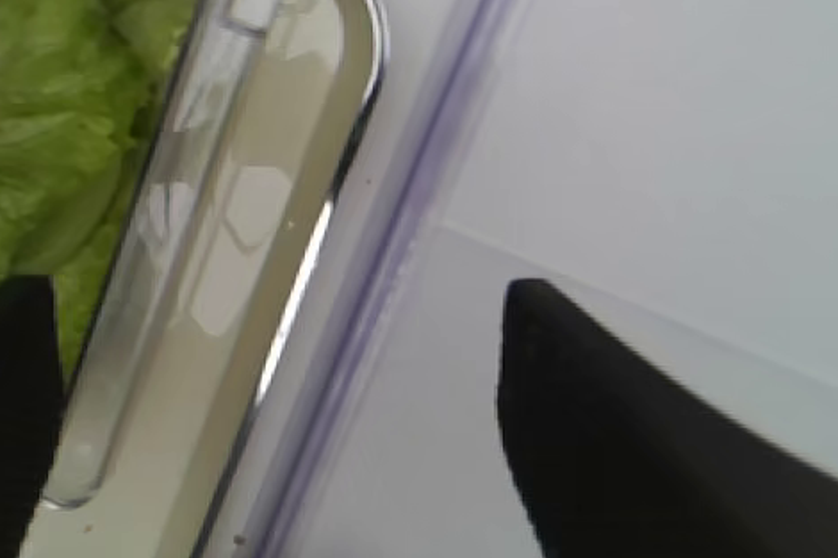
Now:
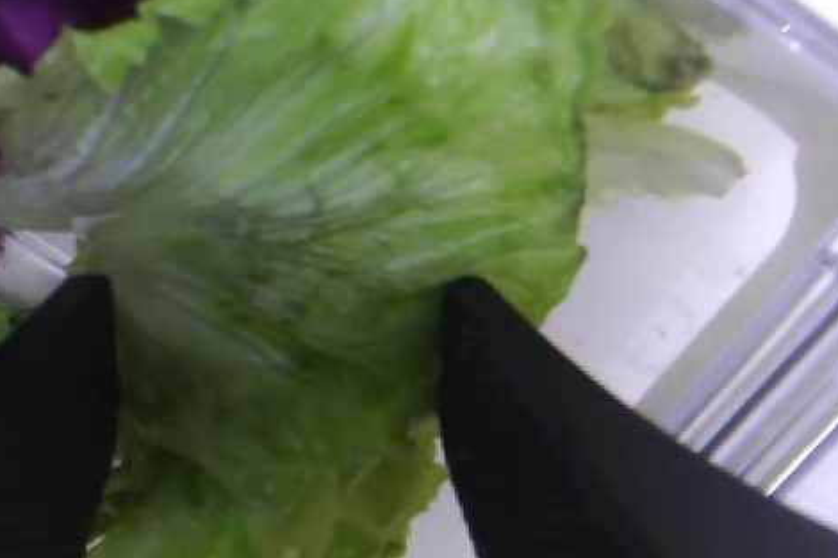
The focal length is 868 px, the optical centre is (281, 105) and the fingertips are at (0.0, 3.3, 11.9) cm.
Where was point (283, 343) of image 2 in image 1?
out of view
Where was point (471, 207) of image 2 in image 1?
[53, 45]
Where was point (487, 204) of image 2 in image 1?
[61, 40]
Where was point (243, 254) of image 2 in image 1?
out of view
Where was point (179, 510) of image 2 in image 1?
out of view
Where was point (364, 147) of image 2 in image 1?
out of view
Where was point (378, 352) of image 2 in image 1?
[29, 147]
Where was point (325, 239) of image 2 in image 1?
out of view
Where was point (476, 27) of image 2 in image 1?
out of view
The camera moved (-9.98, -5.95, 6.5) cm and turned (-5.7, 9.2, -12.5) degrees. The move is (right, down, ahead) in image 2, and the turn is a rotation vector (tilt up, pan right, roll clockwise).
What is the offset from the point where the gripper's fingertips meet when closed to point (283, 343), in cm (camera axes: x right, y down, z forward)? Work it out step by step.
Match in image 1: out of view, so can't triangulate
Depth by eye ≈ 11.9 cm
Right of the camera = (x − centre x) × depth / focal length = (283 − 281) × 11.9 / 868 = 0.0 cm
Down from the camera = (y − centre y) × depth / focal length = (343 − 105) × 11.9 / 868 = 3.3 cm
Offset = (right, down, depth) − fingertips = (0.0, 3.3, 11.9) − (0.0, 3.3, 11.9) = (0.0, 0.0, 0.0) cm
If I closed now, would that point be between the fingertips? yes
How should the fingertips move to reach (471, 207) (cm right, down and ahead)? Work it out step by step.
Match in image 1: (53, 45)
Lens distortion: small
With the camera's turn undone = (53, 45) rotated by (5.7, -9.2, 12.5) degrees = (-78, -116)
Shift in x = -78 − 471 = -549 px
Pixels from centre = -78 − 281 = -359 px
Depth = (focal length × move right − pixels from centre × move ahead) / shift = (868 × (-9.98) − (-359) × 6.5) / (-549) = (-8662.64 − (-2333.5)) / (-549) = -6329.14 / (-549) = 11.5 cm
Right of the camera = (x − centre x) × depth / focal length = (471 − 281) × 11.5 / 868 = 2.5 cm
Down from the camera = (y − centre y) × depth / focal length = (207 − 105) × 11.5 / 868 = 1.4 cm
Offset = (right, down, depth) − fingertips = (2.5, 1.4, 11.5) − (0.0, 3.3, 11.9) = (2.5, -1.9, -0.4) cm
If I closed now, would that point be between the fingertips? no
